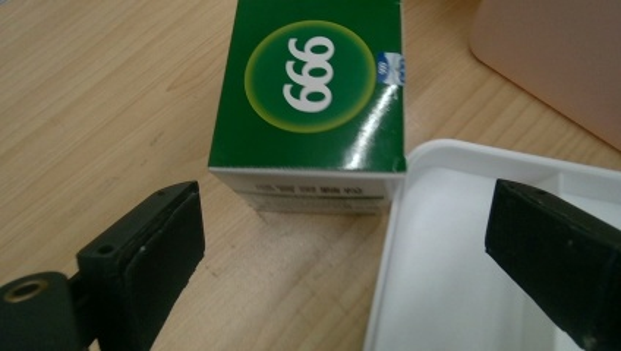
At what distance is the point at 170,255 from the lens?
2.90 inches

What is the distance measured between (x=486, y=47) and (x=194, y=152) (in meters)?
0.199

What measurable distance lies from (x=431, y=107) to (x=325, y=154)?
0.380ft

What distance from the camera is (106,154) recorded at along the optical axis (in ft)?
0.709

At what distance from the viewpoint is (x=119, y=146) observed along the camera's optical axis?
217 mm

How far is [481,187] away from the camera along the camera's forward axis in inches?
7.36

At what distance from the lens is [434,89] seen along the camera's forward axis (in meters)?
0.208

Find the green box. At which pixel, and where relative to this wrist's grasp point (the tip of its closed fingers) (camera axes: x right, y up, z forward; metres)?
(311, 94), offset (-0.009, 0.040, 0.015)

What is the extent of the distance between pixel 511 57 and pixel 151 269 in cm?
21.7

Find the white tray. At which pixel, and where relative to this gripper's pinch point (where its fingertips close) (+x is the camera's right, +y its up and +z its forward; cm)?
(399,220), offset (4.1, -1.8, 7.0)

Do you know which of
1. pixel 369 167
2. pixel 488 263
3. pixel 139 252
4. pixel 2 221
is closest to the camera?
pixel 139 252

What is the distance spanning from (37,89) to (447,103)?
0.977 ft

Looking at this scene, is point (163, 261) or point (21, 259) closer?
point (163, 261)

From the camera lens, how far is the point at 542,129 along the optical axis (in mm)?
192

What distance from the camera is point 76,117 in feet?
0.747

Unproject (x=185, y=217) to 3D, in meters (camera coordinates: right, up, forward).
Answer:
(-0.032, -0.011, 0.081)

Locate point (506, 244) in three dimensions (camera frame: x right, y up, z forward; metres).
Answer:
(0.054, -0.019, 0.087)

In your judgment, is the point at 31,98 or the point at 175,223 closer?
the point at 175,223

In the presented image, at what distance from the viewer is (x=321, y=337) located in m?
0.168
